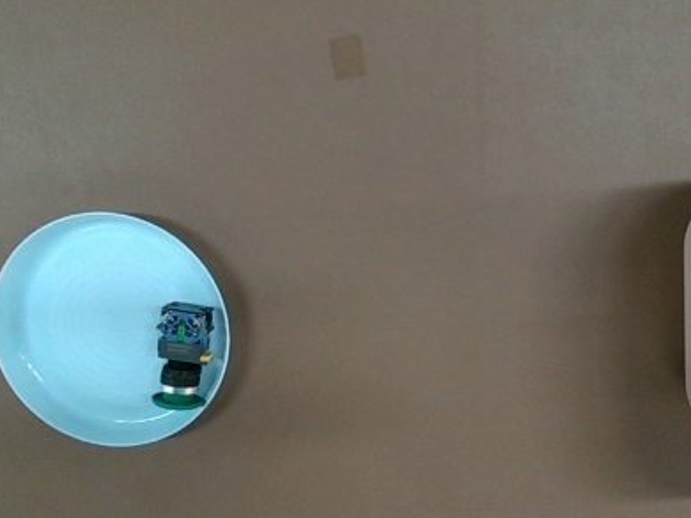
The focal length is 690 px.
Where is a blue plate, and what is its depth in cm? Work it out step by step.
Location: (82, 291)
Edges: (23, 243), (195, 416)
Apparent size = sqrt((195 - 23)^2 + (416 - 243)^2) = 244 px
True size: about 18.4 cm
Distance from the camera = focal length * true size / apparent size = 690 * 18.4 / 244 = 52.0 cm
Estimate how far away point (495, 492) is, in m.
0.565
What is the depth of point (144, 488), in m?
0.569
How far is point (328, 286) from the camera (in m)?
0.533
